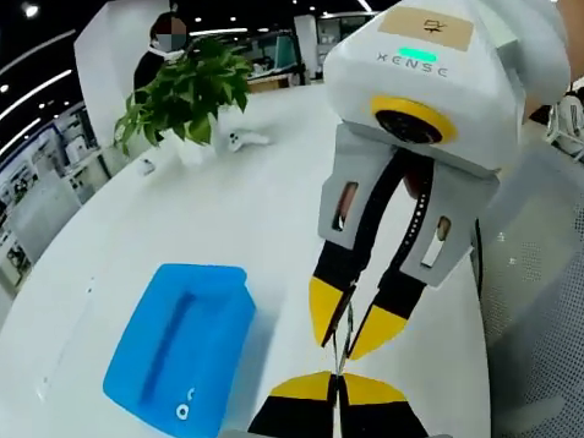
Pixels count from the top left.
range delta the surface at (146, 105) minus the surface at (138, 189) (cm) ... -14.8
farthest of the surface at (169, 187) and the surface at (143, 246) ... surface at (169, 187)
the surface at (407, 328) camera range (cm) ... 20.7
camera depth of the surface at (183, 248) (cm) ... 38.4
